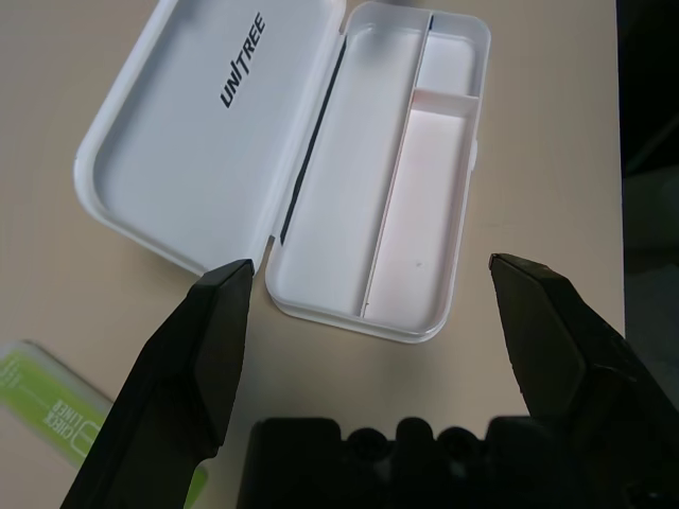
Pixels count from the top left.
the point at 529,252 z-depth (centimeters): 20.8
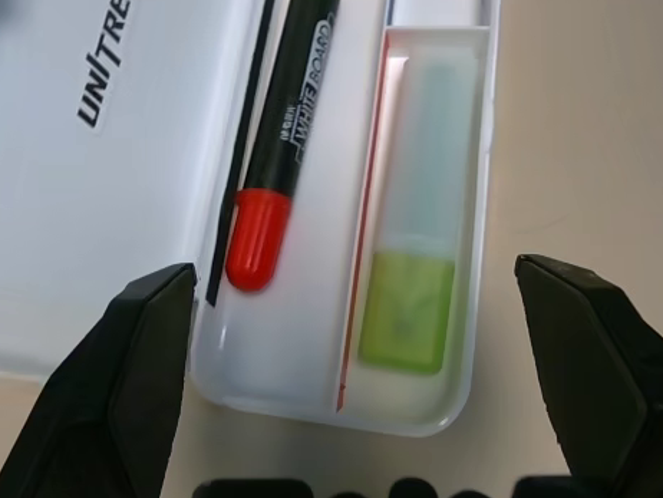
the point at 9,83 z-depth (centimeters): 13.9
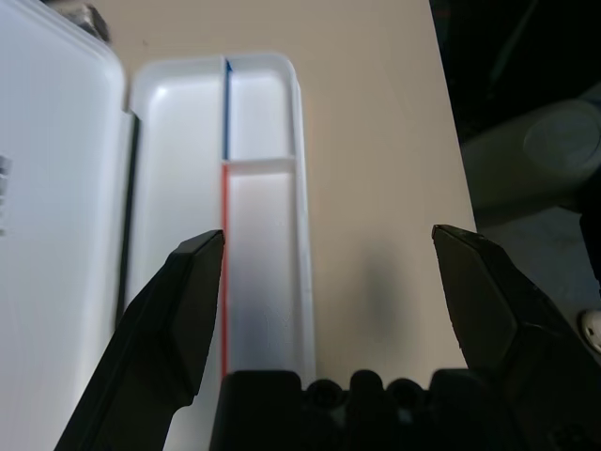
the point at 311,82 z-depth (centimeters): 20.2
